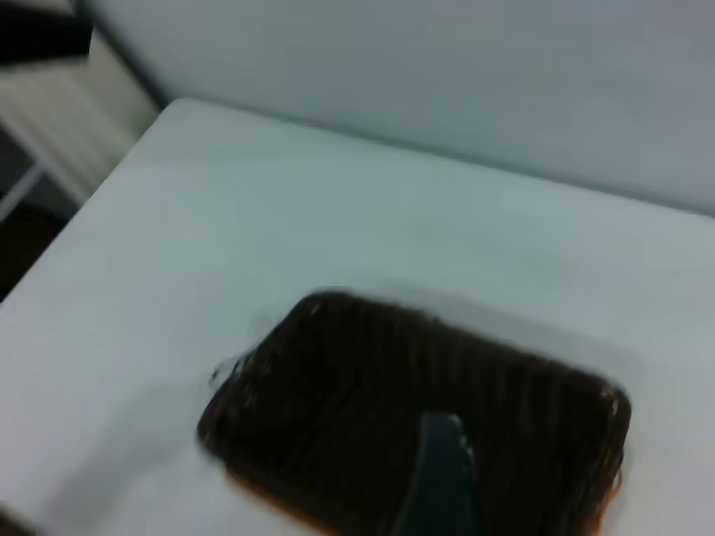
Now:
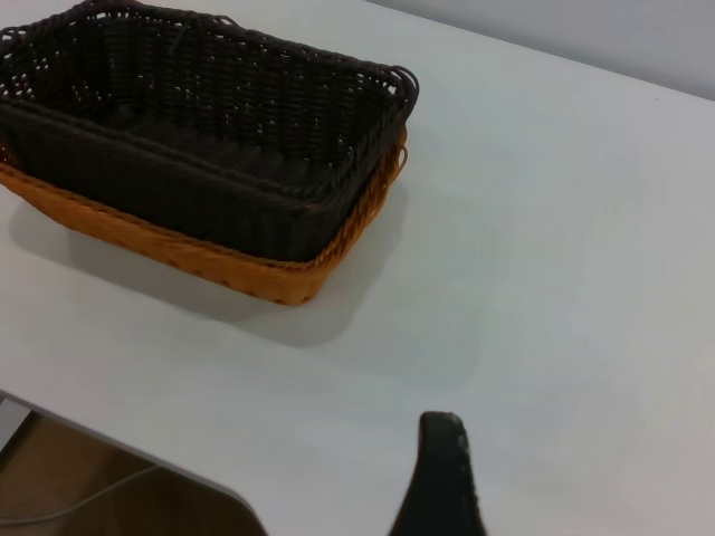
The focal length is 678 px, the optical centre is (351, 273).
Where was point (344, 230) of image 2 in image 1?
out of view
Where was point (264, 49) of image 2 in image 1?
[460, 349]
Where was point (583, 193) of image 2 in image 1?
out of view
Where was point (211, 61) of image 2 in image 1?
[413, 350]
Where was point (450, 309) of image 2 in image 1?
out of view
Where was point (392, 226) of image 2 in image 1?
[608, 513]
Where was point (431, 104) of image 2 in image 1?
[651, 340]
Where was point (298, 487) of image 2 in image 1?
out of view
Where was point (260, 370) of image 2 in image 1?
out of view
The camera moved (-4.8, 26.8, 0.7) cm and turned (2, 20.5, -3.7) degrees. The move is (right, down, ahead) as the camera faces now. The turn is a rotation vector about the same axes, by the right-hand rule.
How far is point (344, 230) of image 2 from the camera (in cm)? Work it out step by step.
Match in image 1: out of view, so can't triangulate
Depth ~ 47.1 cm
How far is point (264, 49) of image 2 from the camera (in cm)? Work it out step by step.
Match in image 1: (460, 349)
Lens distortion: small
With the camera's turn undone = (460, 349) rotated by (-2, -20.5, 3.7) degrees = (209, 373)
Shift in y = 373 - 49 = 324 px
Pixels from centre = 373 - 273 = 100 px
Depth = (focal length * move down - pixels from centre * move ahead) / shift = (678 * 26.8 - 100 * 0.7) / 324 = (18170.4 - 70) / 324 = 18100.4 / 324 = 55.9 cm
